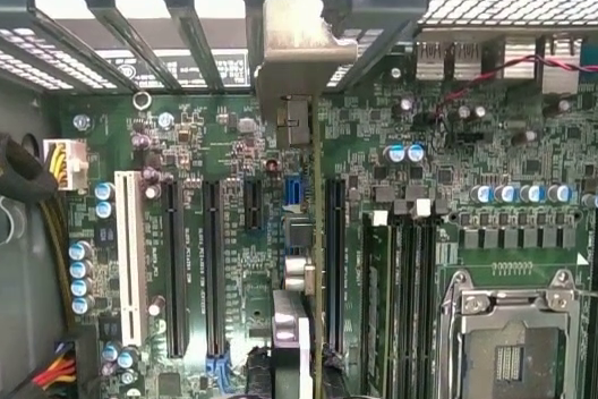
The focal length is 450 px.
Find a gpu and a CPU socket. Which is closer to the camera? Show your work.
Gpu: at (292, 334), depth: about 13.4 cm
CPU socket: at (503, 362), depth: about 23.7 cm
Compare the depths: 13.4 < 23.7
Closer to the camera: gpu
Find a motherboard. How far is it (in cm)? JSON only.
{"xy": [193, 170], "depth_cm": 22.4}
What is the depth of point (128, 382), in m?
0.232
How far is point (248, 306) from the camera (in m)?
0.232
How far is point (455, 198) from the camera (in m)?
0.229
